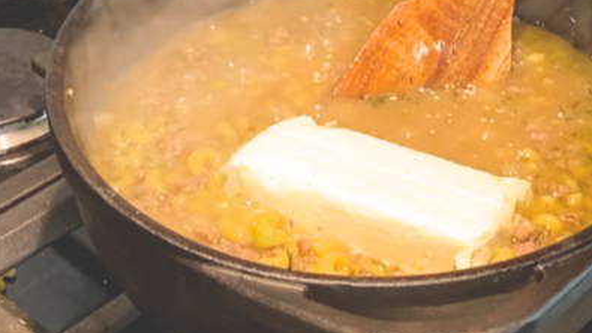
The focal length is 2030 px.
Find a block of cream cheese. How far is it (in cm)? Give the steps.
Location: (376, 194)
Endpoints: (233, 156), (508, 228)
Apparent size = sqrt((508 - 233)**2 + (228 - 156)**2) = 284 px
Physical size ~ 12.6 cm
Distance from the camera = focal length * physical size / apparent size = 2030 * 12.6 / 284 = 90.1 cm
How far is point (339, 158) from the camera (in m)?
0.91
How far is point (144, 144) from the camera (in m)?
0.94
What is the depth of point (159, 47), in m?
0.99
